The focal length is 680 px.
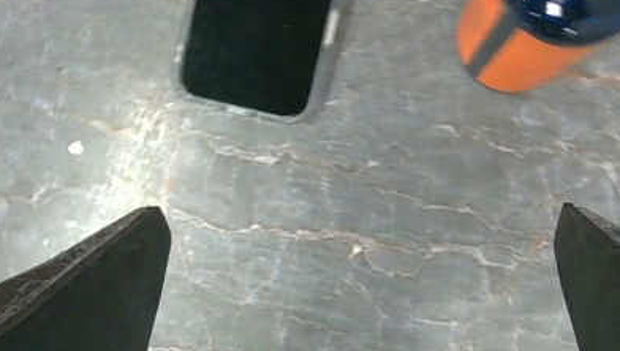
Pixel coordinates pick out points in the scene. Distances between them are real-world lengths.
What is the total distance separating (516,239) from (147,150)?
19.9cm

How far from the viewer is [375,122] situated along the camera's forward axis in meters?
0.356

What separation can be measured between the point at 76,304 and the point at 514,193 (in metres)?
0.279

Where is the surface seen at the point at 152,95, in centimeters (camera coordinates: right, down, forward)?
(-8.3, -4.3, 37.0)

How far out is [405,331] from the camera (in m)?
0.353

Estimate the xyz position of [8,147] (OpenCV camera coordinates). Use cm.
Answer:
(-16.0, -1.5, 37.8)

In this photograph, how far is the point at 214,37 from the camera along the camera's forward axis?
0.351 meters

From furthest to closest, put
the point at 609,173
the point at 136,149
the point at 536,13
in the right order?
the point at 136,149, the point at 609,173, the point at 536,13

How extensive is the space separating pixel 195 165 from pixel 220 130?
23mm

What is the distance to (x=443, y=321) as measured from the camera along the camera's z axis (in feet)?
1.152

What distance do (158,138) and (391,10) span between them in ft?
0.461

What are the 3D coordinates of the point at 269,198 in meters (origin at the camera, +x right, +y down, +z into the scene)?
(-0.020, 0.012, 0.362)

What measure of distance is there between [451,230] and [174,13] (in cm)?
18.7

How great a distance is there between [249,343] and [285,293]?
1.27 inches

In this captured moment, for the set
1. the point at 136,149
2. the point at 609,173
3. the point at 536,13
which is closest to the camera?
the point at 536,13

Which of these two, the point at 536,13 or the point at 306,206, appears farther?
the point at 306,206

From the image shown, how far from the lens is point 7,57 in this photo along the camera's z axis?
0.379 m

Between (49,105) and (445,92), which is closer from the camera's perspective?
(445,92)

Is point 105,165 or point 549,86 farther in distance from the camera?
point 105,165

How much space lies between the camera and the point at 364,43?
0.357m

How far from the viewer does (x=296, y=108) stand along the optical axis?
1.147 ft

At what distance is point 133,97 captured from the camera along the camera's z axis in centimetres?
37.1

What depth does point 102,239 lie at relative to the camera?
12.6 centimetres
